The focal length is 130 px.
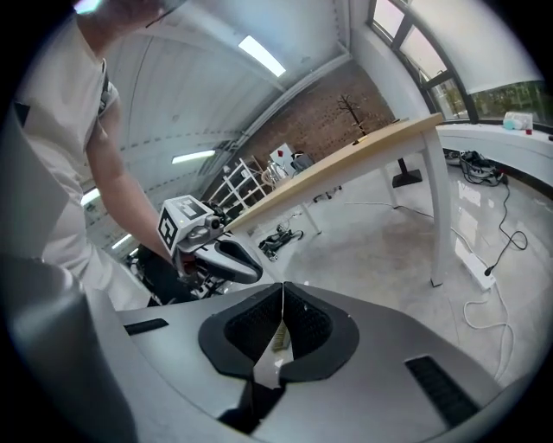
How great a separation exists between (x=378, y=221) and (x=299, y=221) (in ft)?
3.44

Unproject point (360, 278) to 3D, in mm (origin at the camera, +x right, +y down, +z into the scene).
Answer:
(456, 319, 627)

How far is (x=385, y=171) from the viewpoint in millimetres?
812

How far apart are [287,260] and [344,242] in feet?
1.75

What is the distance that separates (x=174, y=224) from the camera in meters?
0.16

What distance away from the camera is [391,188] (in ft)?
2.74

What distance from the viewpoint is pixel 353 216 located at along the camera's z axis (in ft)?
3.76

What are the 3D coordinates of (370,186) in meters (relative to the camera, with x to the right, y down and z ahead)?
(1.144, -0.433, 1.421)

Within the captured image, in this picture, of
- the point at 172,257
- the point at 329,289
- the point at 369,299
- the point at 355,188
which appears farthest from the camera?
the point at 355,188

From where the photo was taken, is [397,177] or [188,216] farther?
[397,177]

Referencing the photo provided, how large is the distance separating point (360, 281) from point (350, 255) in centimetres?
22.1

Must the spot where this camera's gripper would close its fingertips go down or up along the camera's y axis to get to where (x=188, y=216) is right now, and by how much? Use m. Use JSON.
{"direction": "up", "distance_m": 0.060}

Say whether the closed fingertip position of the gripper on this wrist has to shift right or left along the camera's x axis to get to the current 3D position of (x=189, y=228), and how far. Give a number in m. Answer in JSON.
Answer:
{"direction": "left", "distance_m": 0.129}

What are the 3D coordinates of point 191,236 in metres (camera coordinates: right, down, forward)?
(-0.132, 0.024, 0.176)

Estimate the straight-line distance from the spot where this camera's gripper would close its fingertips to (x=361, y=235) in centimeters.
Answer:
100.4

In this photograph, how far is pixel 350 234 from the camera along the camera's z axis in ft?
3.22

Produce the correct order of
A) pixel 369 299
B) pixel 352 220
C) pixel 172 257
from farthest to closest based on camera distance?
pixel 352 220
pixel 369 299
pixel 172 257

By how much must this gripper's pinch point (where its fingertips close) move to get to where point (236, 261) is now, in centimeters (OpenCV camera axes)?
(-5.5, 0.6, 7.3)

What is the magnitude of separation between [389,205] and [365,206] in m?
0.24

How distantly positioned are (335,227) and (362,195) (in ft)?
1.95

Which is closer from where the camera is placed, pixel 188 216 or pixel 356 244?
pixel 188 216

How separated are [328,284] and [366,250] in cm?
33.2

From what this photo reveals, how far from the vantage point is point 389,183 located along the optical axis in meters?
0.83

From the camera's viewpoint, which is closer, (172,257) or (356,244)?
(172,257)

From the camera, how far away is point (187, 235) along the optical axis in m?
0.17

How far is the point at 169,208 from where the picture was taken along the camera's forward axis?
0.543 ft

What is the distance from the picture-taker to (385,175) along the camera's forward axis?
0.81m
